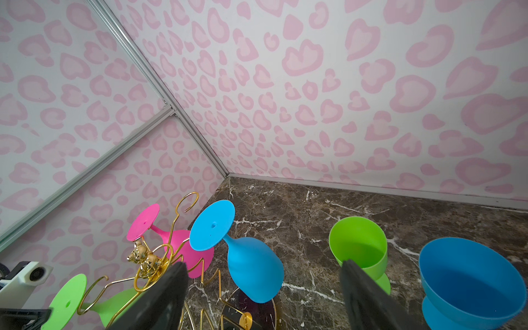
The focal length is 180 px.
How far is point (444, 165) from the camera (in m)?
0.410
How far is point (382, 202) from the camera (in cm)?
48.6
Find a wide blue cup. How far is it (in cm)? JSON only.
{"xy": [473, 284], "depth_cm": 24.7}
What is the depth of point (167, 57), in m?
0.643
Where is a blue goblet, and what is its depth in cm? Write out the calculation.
Pixel: (255, 266)
Edge pixels: (199, 214), (281, 286)
Size in pixels = √((281 − 199)² + (286 − 214)²) = 109 px
Actual size ≈ 17.7 cm
Distance from the camera = focal length × actual size / size in pixels = 180 × 17.7 / 109 = 29.2 cm
